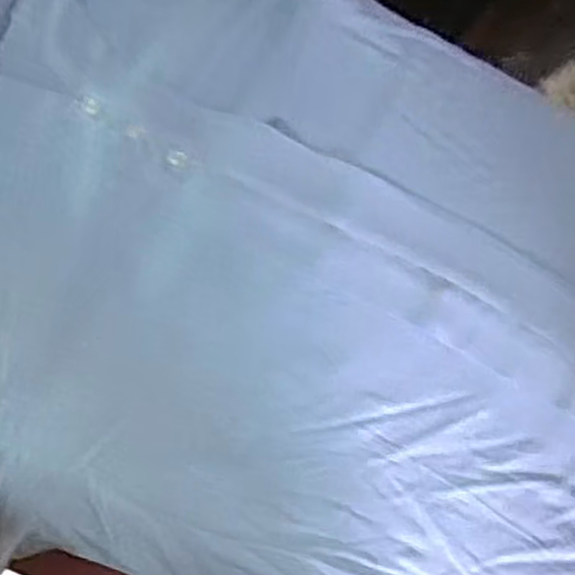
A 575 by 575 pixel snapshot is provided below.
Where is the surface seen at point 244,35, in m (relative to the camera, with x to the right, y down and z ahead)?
(-0.030, -0.164, 0.556)

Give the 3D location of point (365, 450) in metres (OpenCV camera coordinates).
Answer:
(0.055, 0.116, 0.538)

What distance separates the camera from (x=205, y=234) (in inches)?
21.38

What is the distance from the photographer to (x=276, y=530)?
1.726 feet

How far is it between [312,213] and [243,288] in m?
0.07

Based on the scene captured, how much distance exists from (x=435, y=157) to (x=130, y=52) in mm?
216

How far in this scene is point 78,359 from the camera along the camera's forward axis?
1.728 ft

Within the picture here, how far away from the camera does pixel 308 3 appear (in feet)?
1.85

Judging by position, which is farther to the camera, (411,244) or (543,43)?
(543,43)

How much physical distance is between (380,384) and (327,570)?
0.456ft

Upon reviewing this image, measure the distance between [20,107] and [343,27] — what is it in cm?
22.3

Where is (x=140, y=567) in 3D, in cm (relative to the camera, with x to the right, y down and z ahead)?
(-10.2, 19.4, 50.9)

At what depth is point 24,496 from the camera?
0.51 meters

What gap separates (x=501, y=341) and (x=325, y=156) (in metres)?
0.18

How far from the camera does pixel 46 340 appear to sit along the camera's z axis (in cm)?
52.5

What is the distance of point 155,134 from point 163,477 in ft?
0.77

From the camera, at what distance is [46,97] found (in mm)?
537

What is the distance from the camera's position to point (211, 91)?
1.814 ft

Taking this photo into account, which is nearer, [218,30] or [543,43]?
[218,30]

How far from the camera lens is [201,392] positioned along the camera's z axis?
53.6 cm

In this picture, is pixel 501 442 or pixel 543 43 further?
pixel 543 43
